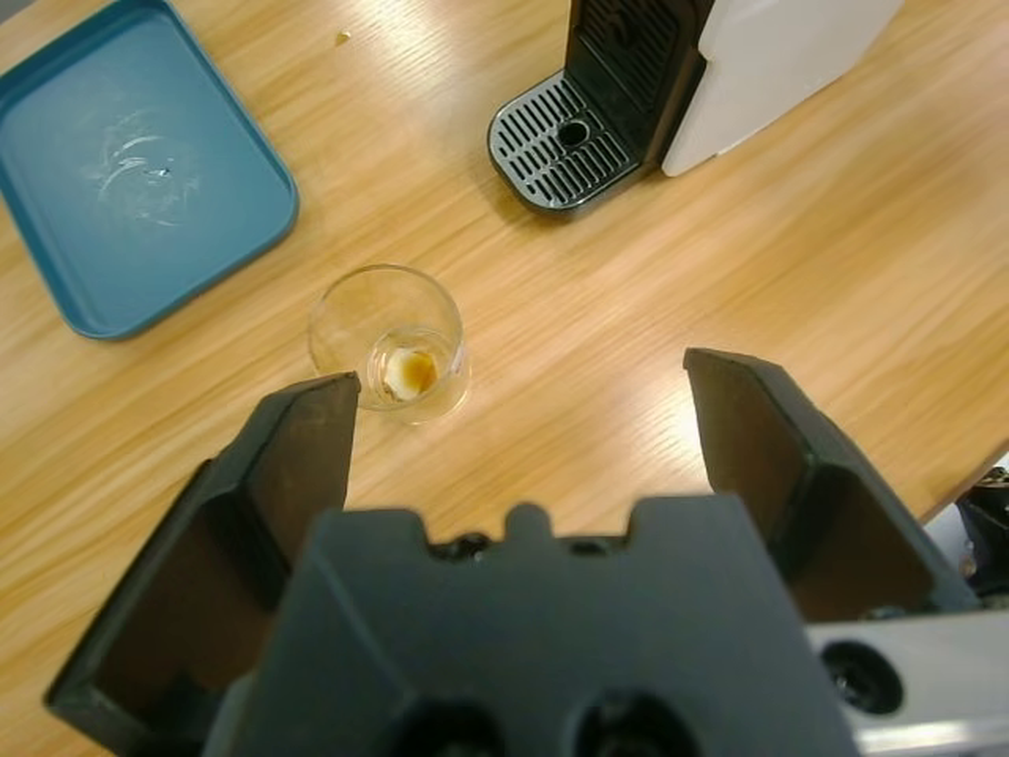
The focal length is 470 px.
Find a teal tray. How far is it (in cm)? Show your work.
Position in the image: (134, 166)
Opposite edges: (23, 235), (234, 97)
Size in pixels = √((234 − 23)² + (235 − 97)²) = 252 px
True size ≈ 17.0 cm
Depth = focal length × true size / size in pixels = 470 × 17.0 / 252 = 31.7 cm
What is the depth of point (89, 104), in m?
0.322
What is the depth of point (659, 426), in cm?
29.5
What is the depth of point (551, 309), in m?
0.305
